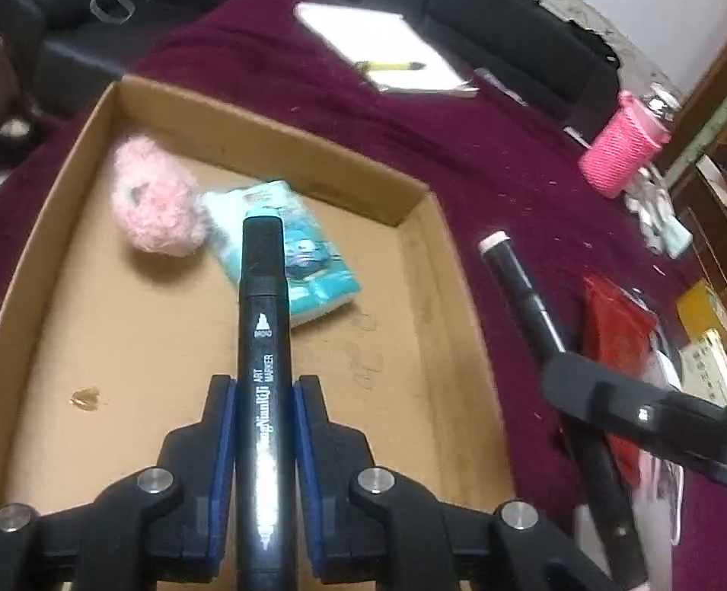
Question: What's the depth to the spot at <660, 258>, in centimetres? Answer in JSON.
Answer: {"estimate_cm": 61.9}

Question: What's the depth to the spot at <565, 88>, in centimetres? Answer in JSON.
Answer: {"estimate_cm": 145.2}

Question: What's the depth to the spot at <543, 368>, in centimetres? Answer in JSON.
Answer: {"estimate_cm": 14.7}

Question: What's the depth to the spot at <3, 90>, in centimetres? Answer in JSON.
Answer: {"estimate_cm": 85.5}

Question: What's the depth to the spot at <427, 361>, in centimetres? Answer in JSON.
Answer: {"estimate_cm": 26.0}

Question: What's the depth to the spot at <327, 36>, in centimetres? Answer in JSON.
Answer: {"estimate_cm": 46.8}

